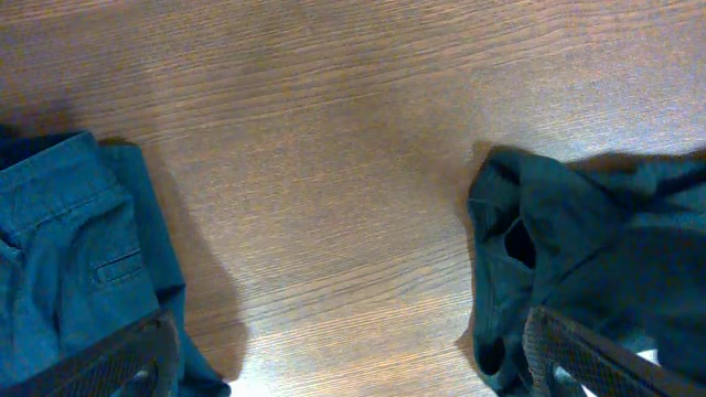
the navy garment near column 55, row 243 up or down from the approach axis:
down
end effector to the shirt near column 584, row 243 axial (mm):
184
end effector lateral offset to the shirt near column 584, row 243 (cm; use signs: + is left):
-20
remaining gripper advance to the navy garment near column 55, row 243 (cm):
12
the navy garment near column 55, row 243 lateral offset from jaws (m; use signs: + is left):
+0.19
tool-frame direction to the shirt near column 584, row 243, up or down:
down
